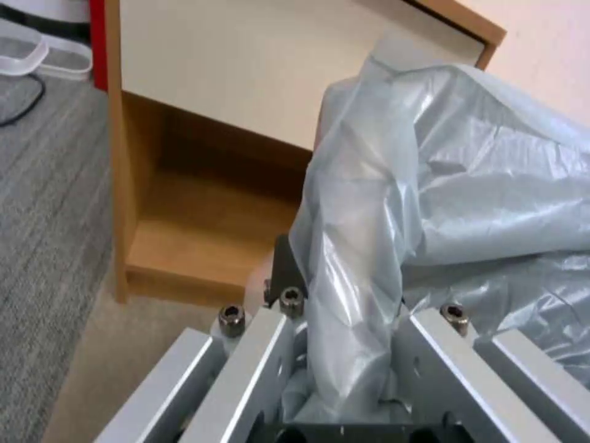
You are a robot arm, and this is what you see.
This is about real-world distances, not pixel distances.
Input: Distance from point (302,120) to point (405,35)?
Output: 12.0 cm
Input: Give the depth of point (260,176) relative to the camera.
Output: 65.8 cm
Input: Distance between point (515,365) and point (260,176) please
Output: 60.7 cm
